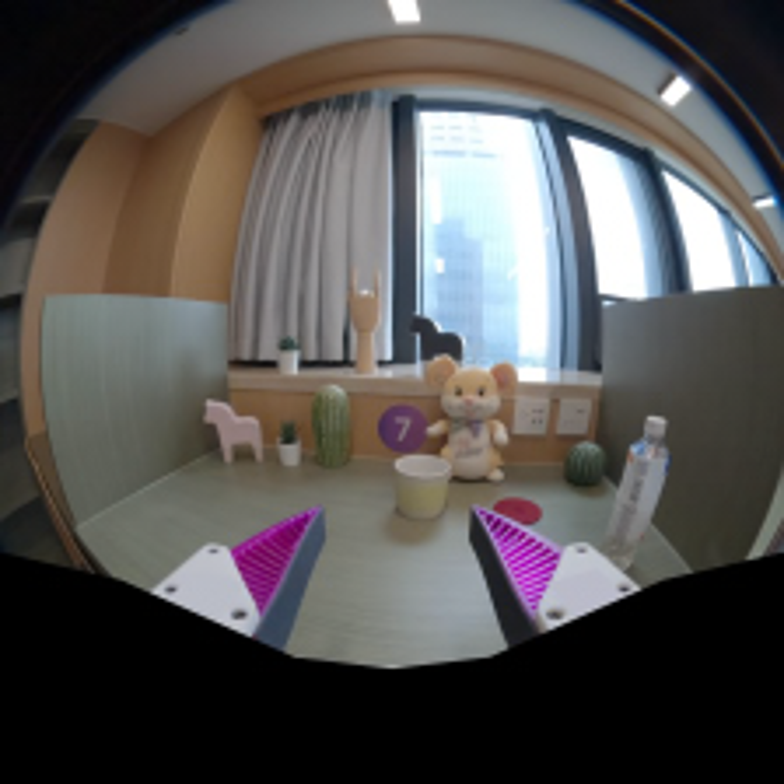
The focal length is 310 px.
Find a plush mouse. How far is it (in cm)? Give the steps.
Pixel: (470, 397)
Edges: (456, 473), (471, 369)
Apparent size = sqrt((471 - 456)^2 + (473 - 369)^2) = 105 px
Physical size ≈ 21.3 cm
Distance from the camera = focal length * physical size / apparent size = 310 * 21.3 / 105 = 62.9 cm
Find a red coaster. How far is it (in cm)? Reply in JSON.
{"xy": [519, 509], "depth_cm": 48.2}
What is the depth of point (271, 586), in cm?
8.1
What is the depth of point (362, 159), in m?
0.95
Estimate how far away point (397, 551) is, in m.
0.39
